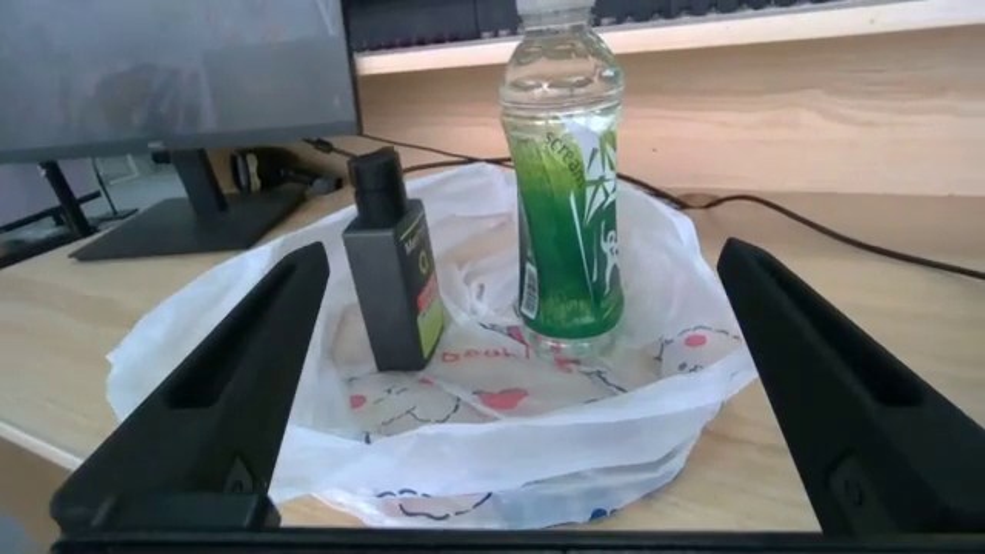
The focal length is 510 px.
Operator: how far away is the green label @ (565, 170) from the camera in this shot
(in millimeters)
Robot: approx. 273 mm
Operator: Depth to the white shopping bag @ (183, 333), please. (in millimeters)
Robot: approx. 273 mm
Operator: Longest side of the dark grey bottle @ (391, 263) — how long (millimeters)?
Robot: approx. 141 mm
